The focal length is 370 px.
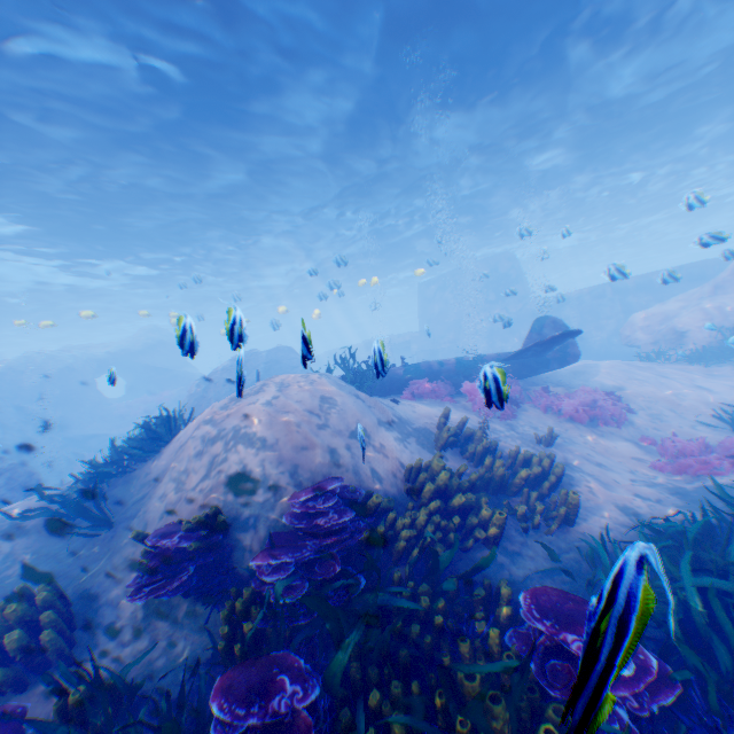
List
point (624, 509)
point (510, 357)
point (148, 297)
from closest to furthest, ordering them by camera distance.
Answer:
1. point (624, 509)
2. point (510, 357)
3. point (148, 297)

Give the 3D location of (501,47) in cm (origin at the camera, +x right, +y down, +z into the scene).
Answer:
(419, -992, 1140)

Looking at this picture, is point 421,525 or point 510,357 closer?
point 421,525

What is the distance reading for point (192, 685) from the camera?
12.6 feet

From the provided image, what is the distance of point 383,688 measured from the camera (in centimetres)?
373

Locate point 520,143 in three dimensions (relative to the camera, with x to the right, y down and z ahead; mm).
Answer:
(7177, -10456, 17203)

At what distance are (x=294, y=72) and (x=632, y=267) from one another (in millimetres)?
71974

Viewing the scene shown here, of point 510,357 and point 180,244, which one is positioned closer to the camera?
point 510,357

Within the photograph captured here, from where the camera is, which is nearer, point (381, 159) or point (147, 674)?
point (147, 674)

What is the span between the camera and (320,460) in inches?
246

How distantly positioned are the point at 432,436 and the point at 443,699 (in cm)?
509

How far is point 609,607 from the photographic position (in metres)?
1.11

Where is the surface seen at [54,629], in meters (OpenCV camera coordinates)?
(-3.89, 3.26, 4.57)

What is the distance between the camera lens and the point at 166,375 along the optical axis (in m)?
32.5

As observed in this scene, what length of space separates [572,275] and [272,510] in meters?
68.9

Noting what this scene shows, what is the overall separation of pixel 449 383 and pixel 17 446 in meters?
21.2

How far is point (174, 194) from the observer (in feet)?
54.6

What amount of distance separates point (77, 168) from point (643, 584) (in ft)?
62.5

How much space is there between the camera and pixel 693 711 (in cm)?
324

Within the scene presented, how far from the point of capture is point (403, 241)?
28.7 metres

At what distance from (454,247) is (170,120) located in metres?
25.2

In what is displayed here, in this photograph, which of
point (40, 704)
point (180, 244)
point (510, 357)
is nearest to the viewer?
point (40, 704)

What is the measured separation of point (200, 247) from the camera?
23.2m
